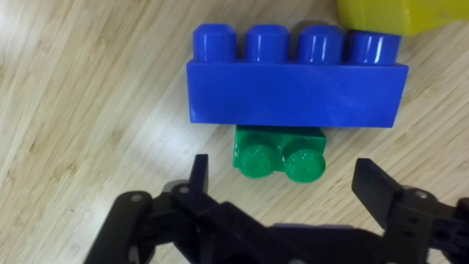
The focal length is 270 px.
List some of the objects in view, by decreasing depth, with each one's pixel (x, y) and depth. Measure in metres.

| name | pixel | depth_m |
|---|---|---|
| green toy block | [259, 151] | 0.165 |
| blue toy block | [324, 86] | 0.154 |
| yellow toy block | [398, 17] | 0.101 |

